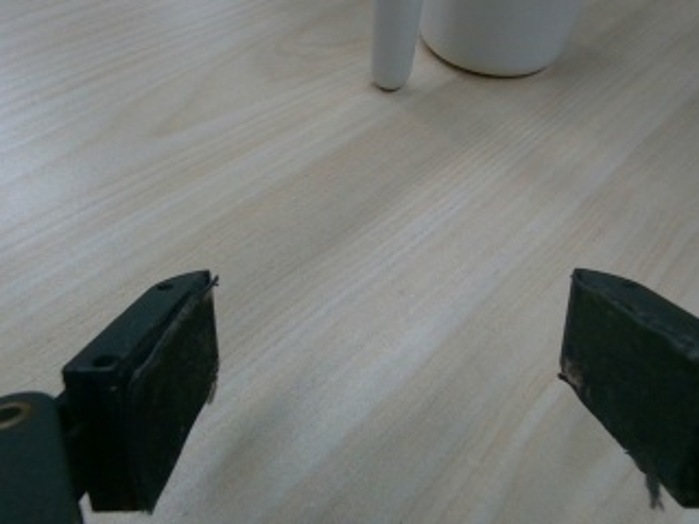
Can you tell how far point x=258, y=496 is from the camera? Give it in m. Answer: 0.109
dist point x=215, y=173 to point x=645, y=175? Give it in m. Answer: 0.164
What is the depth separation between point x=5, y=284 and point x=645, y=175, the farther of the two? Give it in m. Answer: 0.042
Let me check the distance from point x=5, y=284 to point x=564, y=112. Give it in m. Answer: 0.218
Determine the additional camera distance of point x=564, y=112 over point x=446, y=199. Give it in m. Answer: 0.035
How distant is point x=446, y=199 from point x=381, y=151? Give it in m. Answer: 0.033
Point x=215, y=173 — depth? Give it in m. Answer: 0.172
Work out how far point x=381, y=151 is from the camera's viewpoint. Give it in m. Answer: 0.183
